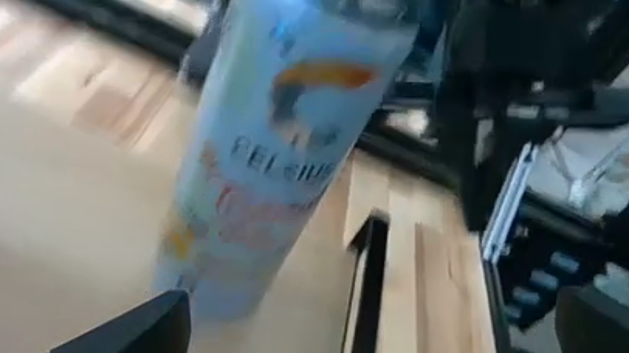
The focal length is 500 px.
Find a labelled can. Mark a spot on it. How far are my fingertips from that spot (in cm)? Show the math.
Where the fingertips would meet: at (370, 316), depth ~ 11.0 cm
Labelled can: at (318, 23), depth ~ 14.5 cm
Ahead = object depth - fingertip depth = 14.5 - 11.0 = 3.5 cm
Right of the fingertips ~ -1.2 cm
Down from the fingertips ~ -7.8 cm
Straight-line distance = sqrt(ahead**2 + right**2 + down**2) = sqrt(3.5**2 + (-1.2)**2 + (-7.8)**2) = 8.6 cm
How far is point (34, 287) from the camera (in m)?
0.212
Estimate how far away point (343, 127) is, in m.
0.172
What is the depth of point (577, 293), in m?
0.099
